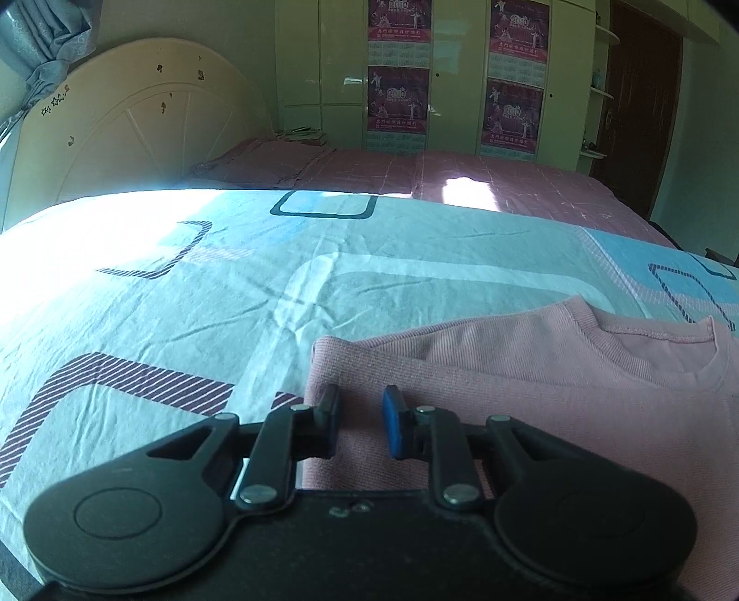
Query: Tell me how far into the scene pixel (453, 27) sits, measured from the camera.
Result: The depth is 5.0 ft.
Query: Could you check which is nearer to the camera, pixel (427, 317) or pixel (477, 384)?
Result: Pixel (477, 384) is nearer.
Query: Can you tell how far pixel (474, 101) is from the camera?
Result: It's about 5.9 ft away.
Query: which is nearer, pixel (90, 406) or pixel (551, 147)
Result: Pixel (90, 406), by the look of it.
